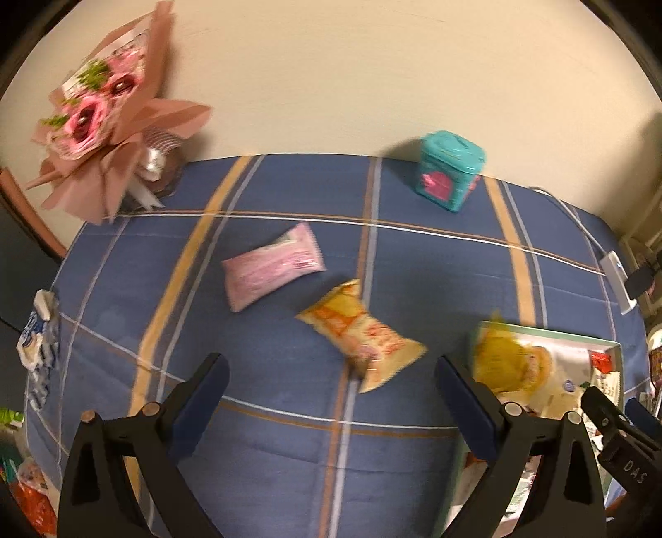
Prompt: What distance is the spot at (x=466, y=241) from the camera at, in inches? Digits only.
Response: 11.6

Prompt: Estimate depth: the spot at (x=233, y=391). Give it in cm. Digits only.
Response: 22.2

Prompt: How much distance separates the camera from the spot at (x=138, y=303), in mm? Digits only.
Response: 272

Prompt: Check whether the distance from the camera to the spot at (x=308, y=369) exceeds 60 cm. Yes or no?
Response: no

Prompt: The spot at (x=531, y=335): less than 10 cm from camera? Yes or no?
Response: no

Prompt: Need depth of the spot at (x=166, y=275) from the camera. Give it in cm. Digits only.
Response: 29.1

